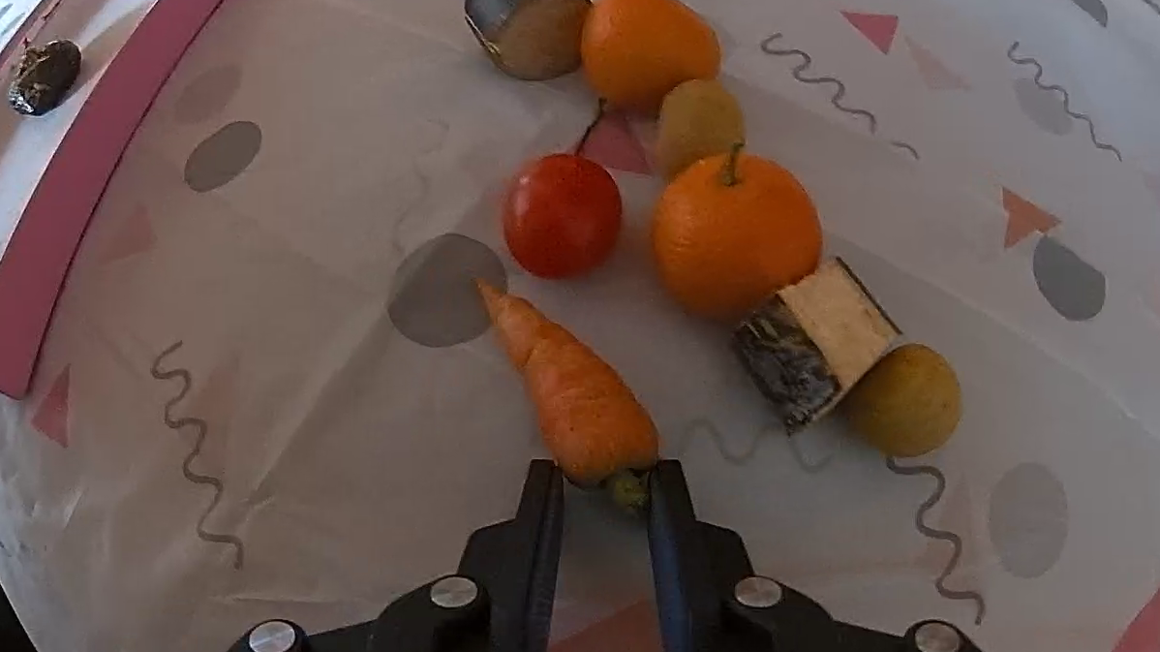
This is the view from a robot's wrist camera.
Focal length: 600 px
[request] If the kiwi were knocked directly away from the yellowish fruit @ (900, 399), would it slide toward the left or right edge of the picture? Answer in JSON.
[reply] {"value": "left"}
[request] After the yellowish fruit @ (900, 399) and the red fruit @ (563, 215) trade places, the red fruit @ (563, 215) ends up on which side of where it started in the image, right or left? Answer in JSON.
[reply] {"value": "right"}
